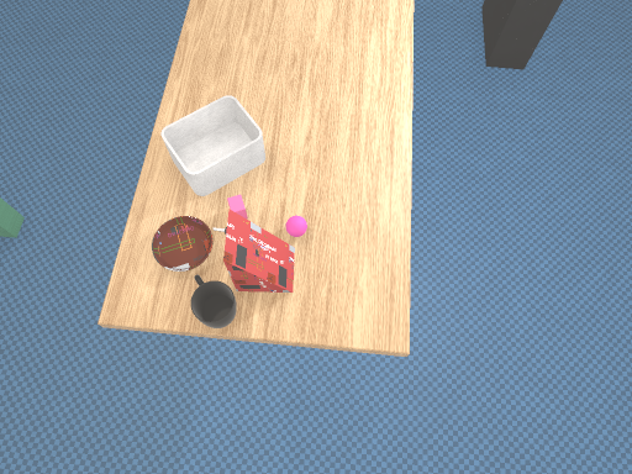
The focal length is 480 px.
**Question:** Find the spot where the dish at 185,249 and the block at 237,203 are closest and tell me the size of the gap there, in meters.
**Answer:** approx. 0.047 m

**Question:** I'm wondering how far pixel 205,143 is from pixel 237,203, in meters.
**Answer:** approx. 0.181 m

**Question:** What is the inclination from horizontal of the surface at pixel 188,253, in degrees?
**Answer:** approx. 0 degrees

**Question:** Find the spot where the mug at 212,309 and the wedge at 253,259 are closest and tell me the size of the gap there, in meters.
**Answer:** approx. 0.011 m

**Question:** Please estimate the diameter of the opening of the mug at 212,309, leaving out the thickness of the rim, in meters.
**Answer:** approx. 0.067 m

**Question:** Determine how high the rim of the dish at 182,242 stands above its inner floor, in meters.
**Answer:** approx. 0.016 m

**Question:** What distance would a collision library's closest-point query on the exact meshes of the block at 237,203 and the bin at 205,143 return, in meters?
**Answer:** approx. 0.050 m

